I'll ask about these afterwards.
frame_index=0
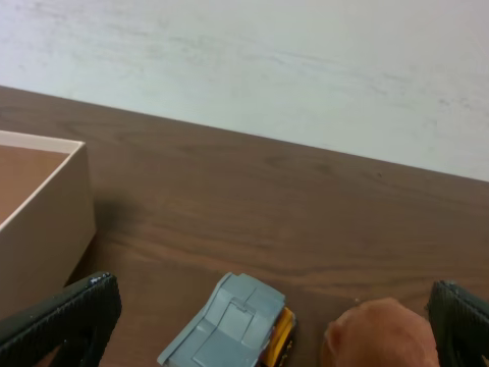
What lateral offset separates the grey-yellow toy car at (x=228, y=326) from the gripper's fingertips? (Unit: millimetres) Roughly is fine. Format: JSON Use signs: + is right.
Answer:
{"right_mm": -26}
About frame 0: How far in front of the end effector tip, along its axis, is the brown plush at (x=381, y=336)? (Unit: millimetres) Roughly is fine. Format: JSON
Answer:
{"answer_mm": 74}
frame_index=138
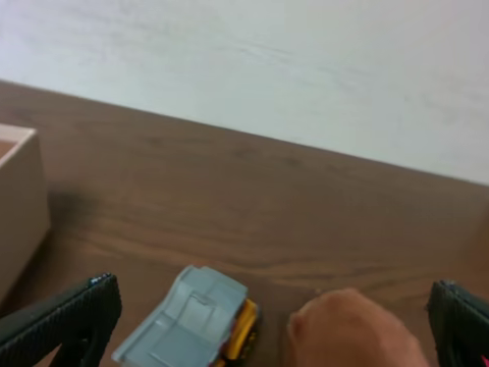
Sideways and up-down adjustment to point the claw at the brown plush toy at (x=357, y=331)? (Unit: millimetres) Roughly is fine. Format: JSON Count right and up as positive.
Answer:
{"right_mm": 53, "up_mm": -98}
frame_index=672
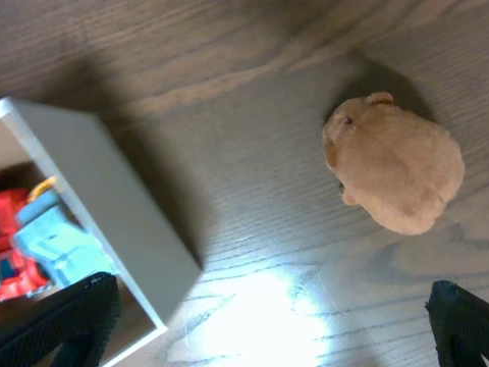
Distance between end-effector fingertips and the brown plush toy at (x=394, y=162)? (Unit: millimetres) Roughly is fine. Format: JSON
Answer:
{"answer_mm": 160}
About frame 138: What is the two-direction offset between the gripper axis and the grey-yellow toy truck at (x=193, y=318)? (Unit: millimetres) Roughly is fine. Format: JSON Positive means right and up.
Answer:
{"right_mm": -47, "up_mm": -84}
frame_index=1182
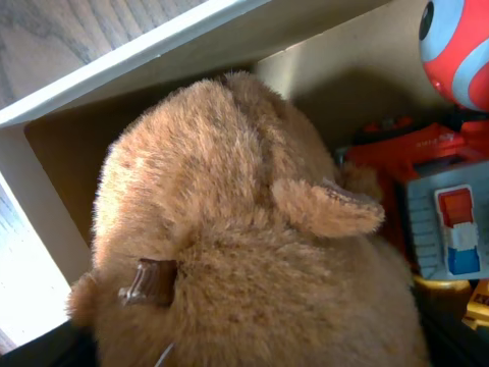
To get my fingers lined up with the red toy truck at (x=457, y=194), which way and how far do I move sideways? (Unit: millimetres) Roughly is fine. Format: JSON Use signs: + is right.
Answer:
{"right_mm": 57}
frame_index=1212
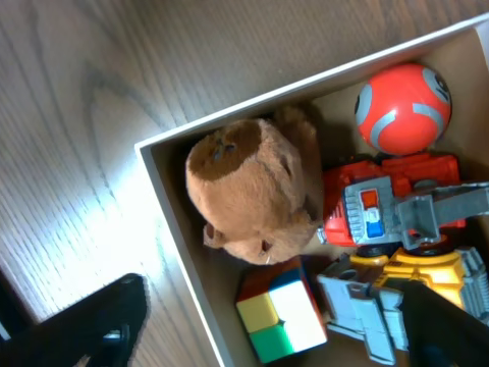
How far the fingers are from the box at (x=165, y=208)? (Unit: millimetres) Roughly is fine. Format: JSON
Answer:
{"answer_mm": 104}
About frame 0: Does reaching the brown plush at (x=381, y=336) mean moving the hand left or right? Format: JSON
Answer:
{"answer": "right"}
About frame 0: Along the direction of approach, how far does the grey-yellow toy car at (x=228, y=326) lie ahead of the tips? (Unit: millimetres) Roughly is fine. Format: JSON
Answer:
{"answer_mm": 72}
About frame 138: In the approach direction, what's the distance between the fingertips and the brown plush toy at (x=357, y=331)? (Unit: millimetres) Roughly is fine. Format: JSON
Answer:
{"answer_mm": 76}
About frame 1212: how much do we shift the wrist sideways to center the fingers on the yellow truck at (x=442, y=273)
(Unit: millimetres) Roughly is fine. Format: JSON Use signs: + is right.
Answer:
{"right_mm": 101}
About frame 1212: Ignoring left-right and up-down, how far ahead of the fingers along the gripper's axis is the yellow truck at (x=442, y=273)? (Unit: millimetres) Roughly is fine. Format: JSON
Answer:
{"answer_mm": 84}
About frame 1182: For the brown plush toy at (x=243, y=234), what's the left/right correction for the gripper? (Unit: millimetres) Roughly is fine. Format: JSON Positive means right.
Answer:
{"right_mm": -5}
